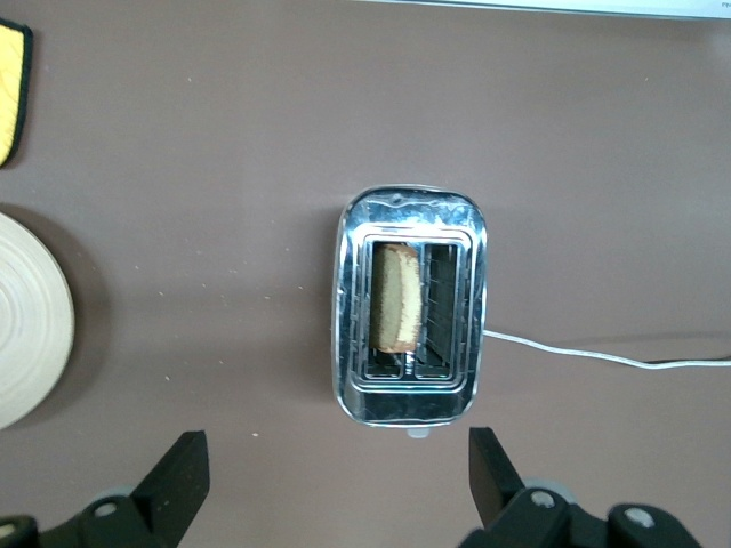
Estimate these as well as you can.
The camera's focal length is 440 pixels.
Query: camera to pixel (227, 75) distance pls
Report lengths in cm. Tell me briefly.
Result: From where the picture was taken, pixel (227, 75) is about 57.5 cm away.
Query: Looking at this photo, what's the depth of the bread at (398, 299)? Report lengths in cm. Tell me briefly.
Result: From where the picture was taken, the bread at (398, 299) is about 43.2 cm away.
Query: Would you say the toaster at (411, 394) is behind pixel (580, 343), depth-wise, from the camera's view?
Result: No.
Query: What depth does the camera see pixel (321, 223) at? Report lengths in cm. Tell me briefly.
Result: The distance between the lens and pixel (321, 223) is 59.9 cm.
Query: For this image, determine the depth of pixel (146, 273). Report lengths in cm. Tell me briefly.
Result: Measured from the camera, pixel (146, 273) is 58.4 cm away.
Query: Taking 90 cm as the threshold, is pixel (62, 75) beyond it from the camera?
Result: No.
